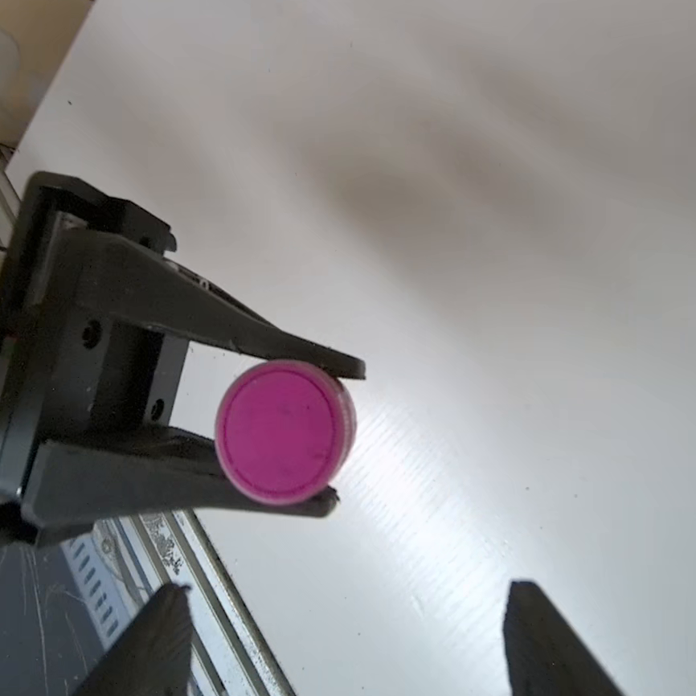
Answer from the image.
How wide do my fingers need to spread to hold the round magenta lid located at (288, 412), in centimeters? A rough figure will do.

4 centimeters

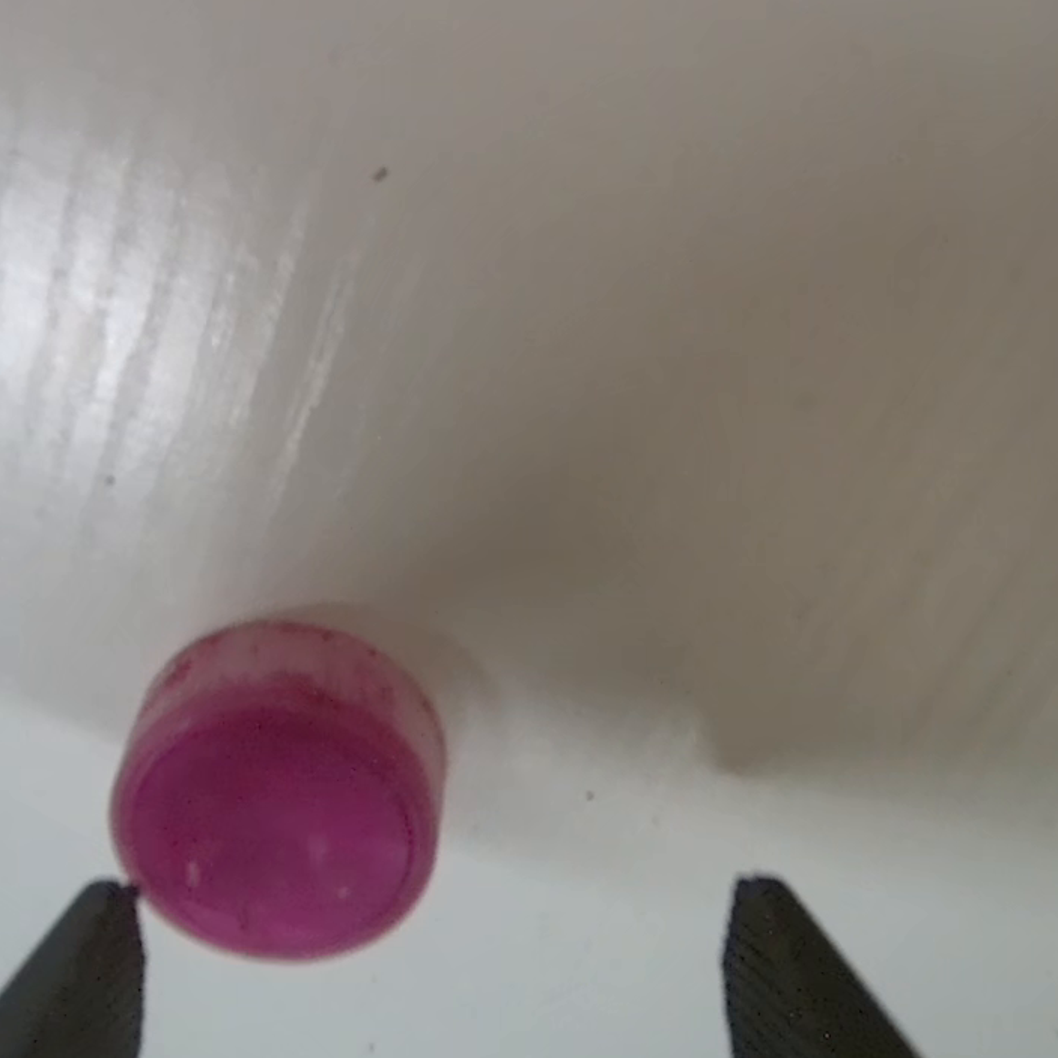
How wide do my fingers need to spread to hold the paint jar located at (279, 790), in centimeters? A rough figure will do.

3 centimeters

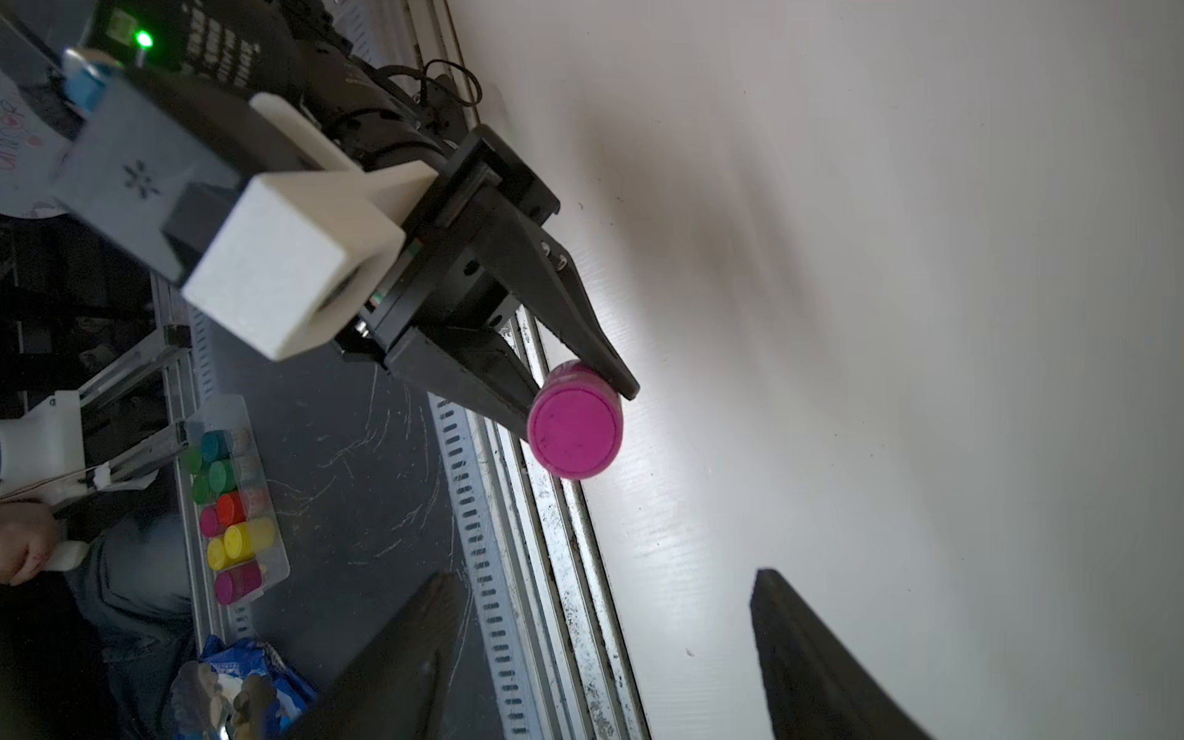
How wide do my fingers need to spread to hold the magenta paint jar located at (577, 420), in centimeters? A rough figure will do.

3 centimeters

